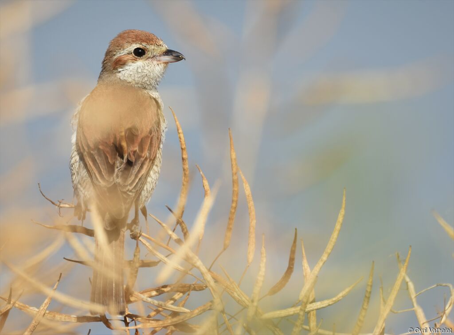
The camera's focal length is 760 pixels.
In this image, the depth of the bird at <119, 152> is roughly 43 cm.
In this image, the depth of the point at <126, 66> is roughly 53 cm.
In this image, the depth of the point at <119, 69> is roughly 53 cm.
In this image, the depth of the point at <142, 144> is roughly 44 cm.
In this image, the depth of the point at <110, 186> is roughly 42 cm.
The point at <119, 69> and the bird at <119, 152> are 12 cm apart.
